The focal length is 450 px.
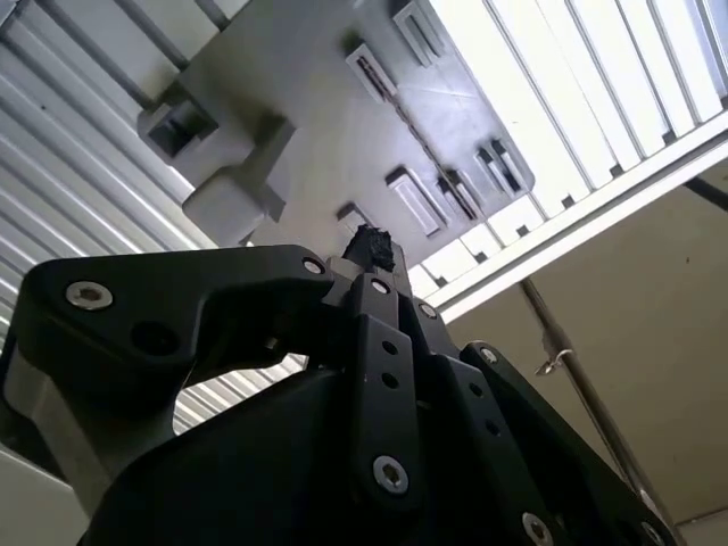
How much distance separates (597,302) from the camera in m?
1.38

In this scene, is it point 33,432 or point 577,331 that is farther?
point 577,331

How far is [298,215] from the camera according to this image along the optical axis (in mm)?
349

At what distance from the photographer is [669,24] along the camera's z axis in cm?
28.5

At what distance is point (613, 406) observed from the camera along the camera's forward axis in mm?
1631

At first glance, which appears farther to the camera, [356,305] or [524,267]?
[524,267]

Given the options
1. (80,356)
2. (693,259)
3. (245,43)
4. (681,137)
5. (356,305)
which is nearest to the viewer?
(80,356)

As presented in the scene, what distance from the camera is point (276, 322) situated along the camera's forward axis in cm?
10.4

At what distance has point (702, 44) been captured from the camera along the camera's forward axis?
29.1 centimetres

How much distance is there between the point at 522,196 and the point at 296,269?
0.938 feet

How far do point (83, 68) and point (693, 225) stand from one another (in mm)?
1456

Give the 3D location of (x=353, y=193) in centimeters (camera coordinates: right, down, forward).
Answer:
(-0.7, -5.9, 33.8)

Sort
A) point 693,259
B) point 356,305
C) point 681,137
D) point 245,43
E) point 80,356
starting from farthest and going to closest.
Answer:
point 693,259
point 681,137
point 245,43
point 356,305
point 80,356

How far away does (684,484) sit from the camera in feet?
6.10

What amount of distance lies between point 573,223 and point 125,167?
35.4 centimetres

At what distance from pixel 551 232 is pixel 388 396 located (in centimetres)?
32.9

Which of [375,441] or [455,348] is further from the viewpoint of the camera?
[455,348]

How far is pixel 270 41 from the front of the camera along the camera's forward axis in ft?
0.94

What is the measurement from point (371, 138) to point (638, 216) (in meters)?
1.19

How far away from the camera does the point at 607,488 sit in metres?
0.08

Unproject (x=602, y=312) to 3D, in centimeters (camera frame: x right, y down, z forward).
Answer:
(75.0, 12.6, 139.9)

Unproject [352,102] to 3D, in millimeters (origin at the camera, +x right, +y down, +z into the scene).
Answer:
(-7, -115, 305)

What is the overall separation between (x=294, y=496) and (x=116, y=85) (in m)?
0.33
